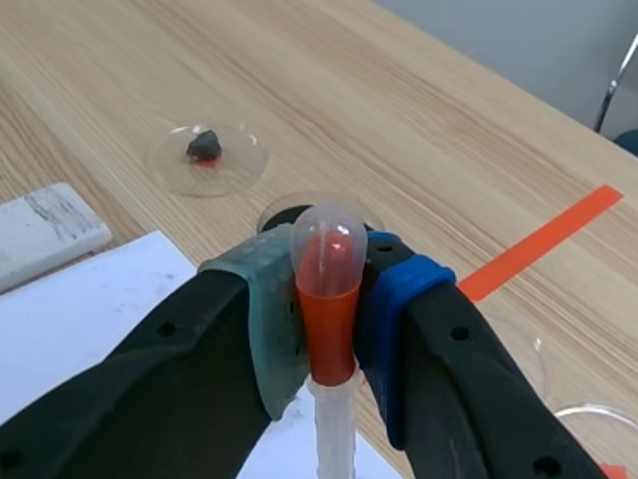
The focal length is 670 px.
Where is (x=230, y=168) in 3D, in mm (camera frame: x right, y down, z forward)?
(-67, -54, 524)

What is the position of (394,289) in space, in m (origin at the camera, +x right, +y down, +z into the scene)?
(0.011, 0.008, 0.100)

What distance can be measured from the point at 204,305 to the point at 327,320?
24mm

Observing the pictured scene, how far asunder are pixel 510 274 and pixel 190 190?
0.238m

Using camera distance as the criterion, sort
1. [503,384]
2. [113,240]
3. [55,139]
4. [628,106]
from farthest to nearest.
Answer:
1. [628,106]
2. [55,139]
3. [113,240]
4. [503,384]

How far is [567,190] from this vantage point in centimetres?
53.6

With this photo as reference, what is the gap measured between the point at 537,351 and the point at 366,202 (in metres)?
0.170

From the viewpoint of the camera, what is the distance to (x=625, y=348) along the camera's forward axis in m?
0.419

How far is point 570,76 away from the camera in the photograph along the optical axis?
1226 millimetres

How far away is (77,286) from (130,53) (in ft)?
0.948

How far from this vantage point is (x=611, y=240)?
0.496 metres

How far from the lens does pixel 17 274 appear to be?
419mm

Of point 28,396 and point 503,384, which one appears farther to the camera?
point 28,396

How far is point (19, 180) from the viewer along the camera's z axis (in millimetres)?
496

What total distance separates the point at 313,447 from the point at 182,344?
295mm

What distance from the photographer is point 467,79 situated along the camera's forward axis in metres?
0.654

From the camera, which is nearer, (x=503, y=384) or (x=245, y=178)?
(x=503, y=384)

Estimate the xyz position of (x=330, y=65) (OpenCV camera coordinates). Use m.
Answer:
(0.013, -0.168, 0.650)

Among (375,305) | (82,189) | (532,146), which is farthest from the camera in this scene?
(532,146)

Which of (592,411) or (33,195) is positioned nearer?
(592,411)

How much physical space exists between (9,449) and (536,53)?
1279 mm

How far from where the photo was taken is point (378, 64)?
66.1 centimetres

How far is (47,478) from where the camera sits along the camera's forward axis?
0.210 feet
